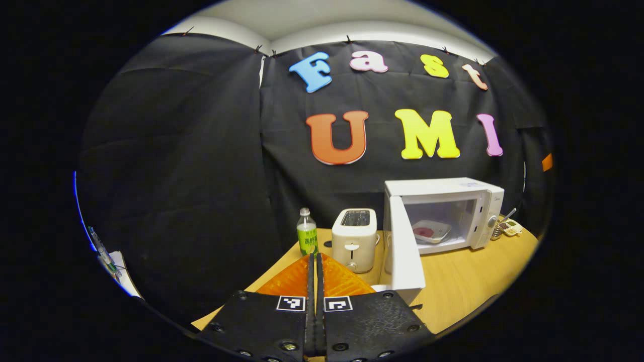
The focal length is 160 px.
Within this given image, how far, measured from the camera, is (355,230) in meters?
0.376

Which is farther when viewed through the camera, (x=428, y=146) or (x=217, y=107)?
(x=428, y=146)

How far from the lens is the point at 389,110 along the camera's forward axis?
0.664m

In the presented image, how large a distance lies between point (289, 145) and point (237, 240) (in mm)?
583

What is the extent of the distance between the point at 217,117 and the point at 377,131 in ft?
2.453

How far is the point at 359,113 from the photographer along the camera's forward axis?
27.33 inches

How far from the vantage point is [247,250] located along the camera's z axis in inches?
26.62

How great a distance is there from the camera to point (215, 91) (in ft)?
1.699

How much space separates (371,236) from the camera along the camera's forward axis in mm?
358

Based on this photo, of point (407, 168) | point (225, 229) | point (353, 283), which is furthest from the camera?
point (407, 168)

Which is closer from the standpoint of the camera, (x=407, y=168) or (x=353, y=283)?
(x=353, y=283)

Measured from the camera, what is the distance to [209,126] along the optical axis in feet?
1.756

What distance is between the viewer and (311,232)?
1.467ft

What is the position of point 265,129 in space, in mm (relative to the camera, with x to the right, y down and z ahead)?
(-293, -326, 785)

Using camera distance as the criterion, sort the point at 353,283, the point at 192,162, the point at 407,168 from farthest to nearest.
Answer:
the point at 407,168 > the point at 192,162 > the point at 353,283

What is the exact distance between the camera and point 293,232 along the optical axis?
2.641 feet

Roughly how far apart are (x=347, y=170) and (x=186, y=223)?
758 mm

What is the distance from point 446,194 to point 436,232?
0.692 feet

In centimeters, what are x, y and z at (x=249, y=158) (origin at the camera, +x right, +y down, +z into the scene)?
(-34.0, -13.5, 70.8)

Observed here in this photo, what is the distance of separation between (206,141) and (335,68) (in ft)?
2.643

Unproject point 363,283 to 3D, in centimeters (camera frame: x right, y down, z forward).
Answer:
(2.8, 7.6, 8.5)

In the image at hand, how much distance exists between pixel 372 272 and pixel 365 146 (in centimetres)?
58.5
